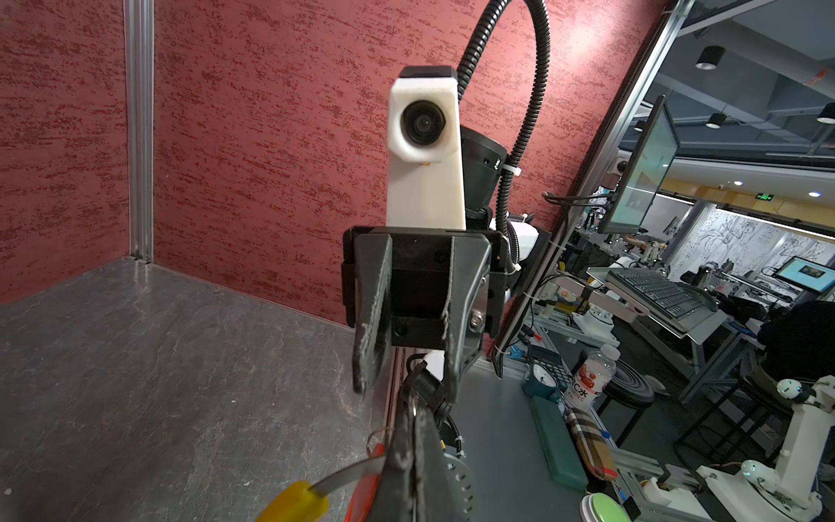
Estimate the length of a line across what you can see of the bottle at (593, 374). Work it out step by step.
Real size ≈ 18.0 cm
Edges: (571, 407), (614, 346)
Apparent size = √((614 - 571)² + (407 - 346)²) = 75 px
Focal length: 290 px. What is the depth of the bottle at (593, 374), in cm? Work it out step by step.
Depth = focal length · real size / apparent size = 290 · 18.0 / 75 = 69.6 cm
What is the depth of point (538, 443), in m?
0.66
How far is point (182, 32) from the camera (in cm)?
62.0
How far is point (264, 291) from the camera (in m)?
0.83
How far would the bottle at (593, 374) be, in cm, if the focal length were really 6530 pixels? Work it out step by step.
Depth = focal length · real size / apparent size = 6530 · 18.0 / 75 = 1567.2 cm
